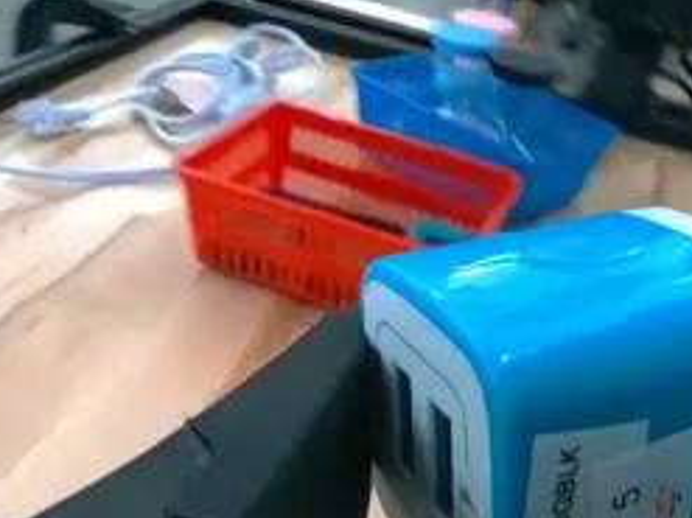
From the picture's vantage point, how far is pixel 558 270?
0.291ft

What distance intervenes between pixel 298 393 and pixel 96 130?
53.1 centimetres

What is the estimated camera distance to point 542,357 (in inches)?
3.06

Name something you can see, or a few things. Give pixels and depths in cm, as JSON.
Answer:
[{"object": "blue charger block", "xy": [595, 415], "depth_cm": 7.9}]

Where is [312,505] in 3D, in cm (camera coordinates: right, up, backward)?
(-0.2, -2.0, -7.9)

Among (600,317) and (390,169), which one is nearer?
(600,317)

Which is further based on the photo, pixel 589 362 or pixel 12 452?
pixel 12 452

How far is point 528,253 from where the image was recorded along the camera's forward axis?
0.09 m

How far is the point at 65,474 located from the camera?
35.0 centimetres

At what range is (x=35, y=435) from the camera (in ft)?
1.20

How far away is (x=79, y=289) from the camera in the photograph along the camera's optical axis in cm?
44.5

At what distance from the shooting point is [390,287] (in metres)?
0.09

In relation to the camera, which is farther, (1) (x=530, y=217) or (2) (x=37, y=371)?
(1) (x=530, y=217)

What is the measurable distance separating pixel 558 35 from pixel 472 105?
0.824ft

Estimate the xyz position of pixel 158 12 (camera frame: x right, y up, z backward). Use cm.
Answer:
(-14.8, 19.9, -74.9)

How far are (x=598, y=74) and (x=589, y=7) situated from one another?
0.179 ft

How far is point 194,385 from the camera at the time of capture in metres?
0.40

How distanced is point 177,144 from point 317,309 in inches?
7.17
